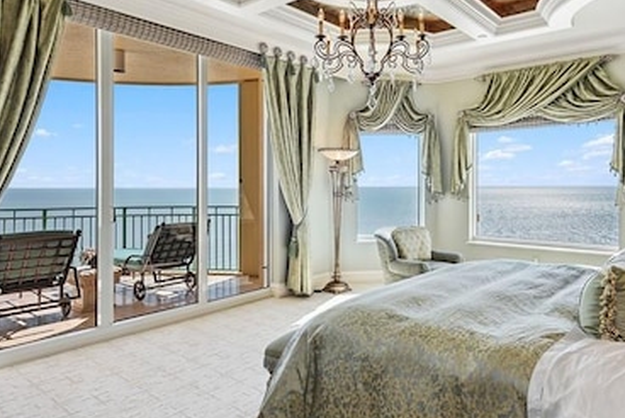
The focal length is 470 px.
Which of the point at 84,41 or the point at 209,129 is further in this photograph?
the point at 209,129

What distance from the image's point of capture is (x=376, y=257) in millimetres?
6201

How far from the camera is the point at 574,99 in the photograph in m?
4.80

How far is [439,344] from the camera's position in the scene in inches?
61.0

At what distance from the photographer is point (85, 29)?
4.06 m

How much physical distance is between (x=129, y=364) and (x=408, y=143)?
14.1ft

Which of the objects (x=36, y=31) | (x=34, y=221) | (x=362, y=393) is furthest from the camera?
(x=34, y=221)

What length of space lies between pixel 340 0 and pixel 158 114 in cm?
205

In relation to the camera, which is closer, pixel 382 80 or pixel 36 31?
pixel 36 31

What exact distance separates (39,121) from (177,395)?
234 centimetres

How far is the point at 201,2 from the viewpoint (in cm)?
396

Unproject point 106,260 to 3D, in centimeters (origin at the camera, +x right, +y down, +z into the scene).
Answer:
(-169, 43, 417)

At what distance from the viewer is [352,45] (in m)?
3.26

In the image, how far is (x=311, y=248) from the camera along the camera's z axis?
5.77 m

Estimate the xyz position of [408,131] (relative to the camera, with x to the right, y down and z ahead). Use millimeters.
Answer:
(1289, -1026, 6072)

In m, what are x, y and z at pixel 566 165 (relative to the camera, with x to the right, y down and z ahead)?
(2.97, -0.51, 5.15)

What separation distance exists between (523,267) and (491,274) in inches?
13.3

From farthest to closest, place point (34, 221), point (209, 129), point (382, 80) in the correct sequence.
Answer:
1. point (382, 80)
2. point (209, 129)
3. point (34, 221)

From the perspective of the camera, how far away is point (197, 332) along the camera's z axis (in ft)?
14.2

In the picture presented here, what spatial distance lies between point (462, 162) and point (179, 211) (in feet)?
11.3

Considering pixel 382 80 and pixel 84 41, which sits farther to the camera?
pixel 382 80

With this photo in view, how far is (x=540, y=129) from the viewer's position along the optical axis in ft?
17.5

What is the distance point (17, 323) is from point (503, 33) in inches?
196
